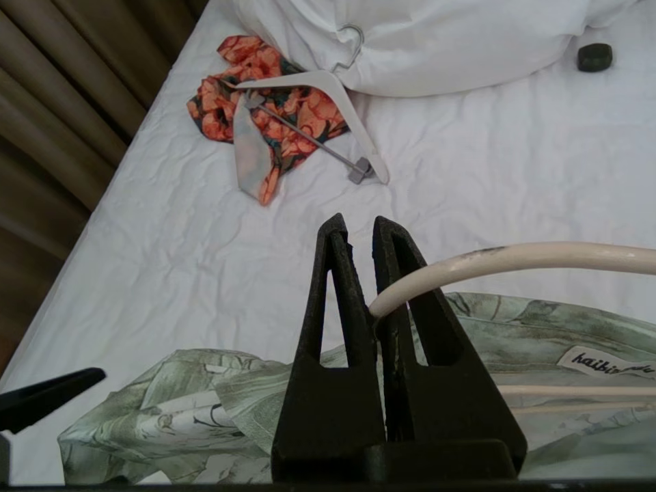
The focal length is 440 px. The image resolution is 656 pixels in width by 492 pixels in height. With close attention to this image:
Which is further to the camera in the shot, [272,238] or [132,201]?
[132,201]

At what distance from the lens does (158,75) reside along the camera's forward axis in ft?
5.87

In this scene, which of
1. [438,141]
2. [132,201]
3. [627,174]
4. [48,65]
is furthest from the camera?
[48,65]

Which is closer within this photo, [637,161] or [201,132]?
[637,161]

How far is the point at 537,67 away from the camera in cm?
80.4

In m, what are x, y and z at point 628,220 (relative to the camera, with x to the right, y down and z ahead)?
(0.447, -0.038, 0.645)

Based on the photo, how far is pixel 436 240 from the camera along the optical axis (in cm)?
72.1

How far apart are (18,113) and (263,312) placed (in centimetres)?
117.5

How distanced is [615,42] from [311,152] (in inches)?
23.76

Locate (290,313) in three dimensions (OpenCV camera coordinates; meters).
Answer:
(-0.062, 0.114, 0.737)

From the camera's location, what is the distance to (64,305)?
0.91 m

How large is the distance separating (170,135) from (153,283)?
0.38m

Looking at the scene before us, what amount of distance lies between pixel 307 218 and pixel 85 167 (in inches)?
44.87

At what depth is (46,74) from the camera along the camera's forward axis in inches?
56.55

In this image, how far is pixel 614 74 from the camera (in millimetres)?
775

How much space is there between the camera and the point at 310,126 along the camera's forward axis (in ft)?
2.96

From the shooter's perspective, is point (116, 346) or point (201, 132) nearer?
point (116, 346)

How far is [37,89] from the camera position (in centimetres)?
143.8

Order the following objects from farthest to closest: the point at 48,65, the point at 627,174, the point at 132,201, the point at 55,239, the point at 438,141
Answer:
the point at 55,239, the point at 48,65, the point at 132,201, the point at 438,141, the point at 627,174

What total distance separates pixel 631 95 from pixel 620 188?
0.654ft

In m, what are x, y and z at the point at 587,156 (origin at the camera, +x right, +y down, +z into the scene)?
(0.425, -0.146, 0.713)

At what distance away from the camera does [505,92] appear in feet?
2.69

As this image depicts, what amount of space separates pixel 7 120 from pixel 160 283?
96.0cm
